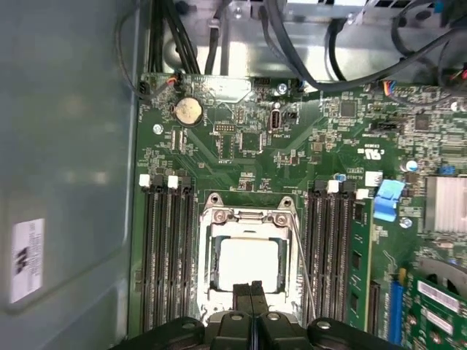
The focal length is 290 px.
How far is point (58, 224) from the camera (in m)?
0.13
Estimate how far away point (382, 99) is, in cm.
22.3
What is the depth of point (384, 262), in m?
0.22
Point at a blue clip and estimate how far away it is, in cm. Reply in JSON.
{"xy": [390, 192], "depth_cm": 21.6}
